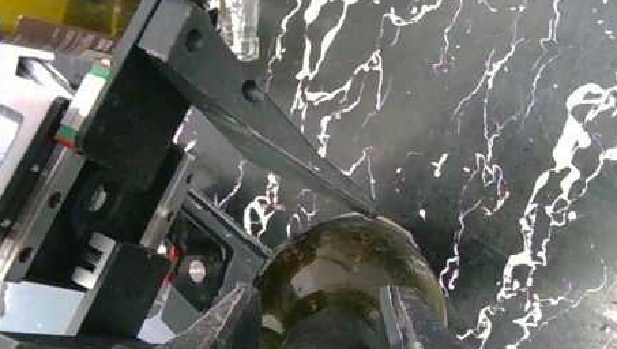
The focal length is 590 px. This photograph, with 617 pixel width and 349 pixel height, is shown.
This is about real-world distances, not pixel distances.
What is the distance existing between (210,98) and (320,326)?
0.357 feet

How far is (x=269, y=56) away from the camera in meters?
0.49

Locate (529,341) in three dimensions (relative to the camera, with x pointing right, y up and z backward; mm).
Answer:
(134, -101, -342)

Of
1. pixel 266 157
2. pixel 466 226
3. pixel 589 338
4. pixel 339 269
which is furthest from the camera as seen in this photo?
pixel 466 226

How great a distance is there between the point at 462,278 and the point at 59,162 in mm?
259

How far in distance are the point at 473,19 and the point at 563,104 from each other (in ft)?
0.27

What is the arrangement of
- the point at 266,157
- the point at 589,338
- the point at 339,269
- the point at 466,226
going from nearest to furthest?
the point at 339,269 → the point at 266,157 → the point at 589,338 → the point at 466,226

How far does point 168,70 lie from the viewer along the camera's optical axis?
0.21 metres

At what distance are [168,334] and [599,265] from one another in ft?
1.33

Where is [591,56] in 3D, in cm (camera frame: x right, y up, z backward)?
(15.9, 6.6, -32.6)

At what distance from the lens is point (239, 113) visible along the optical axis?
0.750 feet

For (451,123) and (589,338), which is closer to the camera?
(589,338)

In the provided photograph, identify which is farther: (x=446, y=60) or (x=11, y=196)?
(x=446, y=60)

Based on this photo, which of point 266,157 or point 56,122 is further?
point 266,157

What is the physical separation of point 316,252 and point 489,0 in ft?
0.79

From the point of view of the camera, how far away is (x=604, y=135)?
0.32 metres

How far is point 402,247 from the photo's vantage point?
20.4 centimetres

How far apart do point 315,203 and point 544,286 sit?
0.18 m

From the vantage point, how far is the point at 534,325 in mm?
340

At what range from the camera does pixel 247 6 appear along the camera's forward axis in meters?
0.44

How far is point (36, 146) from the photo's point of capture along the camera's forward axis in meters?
0.20

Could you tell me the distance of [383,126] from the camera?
1.364 ft

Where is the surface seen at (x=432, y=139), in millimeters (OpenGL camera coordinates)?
(83, 23, -390)
